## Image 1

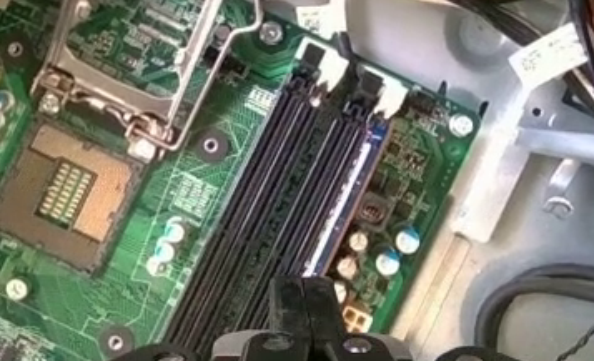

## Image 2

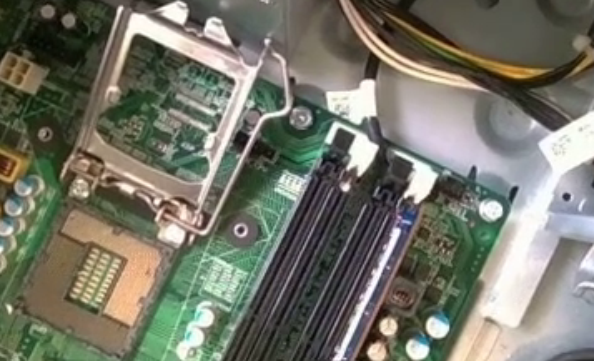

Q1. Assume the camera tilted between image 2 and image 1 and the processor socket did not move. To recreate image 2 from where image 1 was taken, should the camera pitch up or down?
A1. up

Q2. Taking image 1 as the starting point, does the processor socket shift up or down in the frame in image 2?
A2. down

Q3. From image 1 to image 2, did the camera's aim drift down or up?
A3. up

